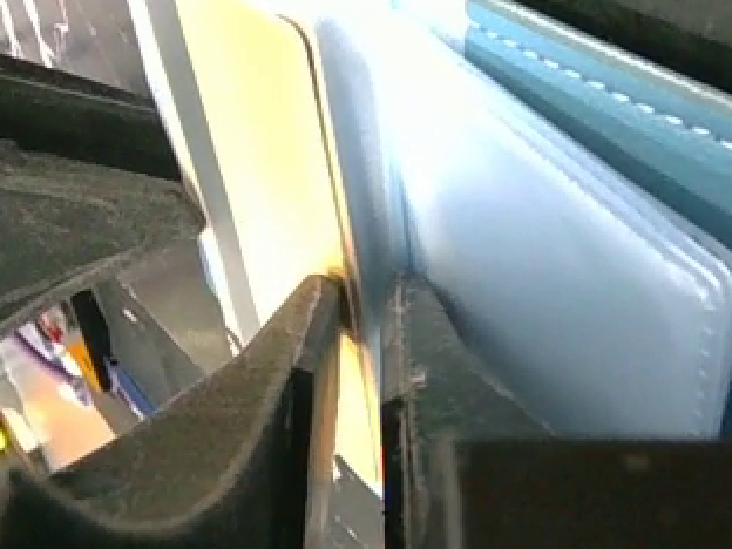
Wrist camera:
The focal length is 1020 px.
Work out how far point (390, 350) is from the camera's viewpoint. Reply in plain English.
In camera coordinates, point (390, 350) has a depth of 11.9 cm.
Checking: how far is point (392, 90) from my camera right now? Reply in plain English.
Measured from the camera, point (392, 90) is 12.7 cm away.
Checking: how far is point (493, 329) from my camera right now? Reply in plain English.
Point (493, 329) is at a depth of 13.1 cm.
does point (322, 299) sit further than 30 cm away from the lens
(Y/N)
N.
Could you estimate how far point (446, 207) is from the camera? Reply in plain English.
Point (446, 207) sits 12.9 cm from the camera.
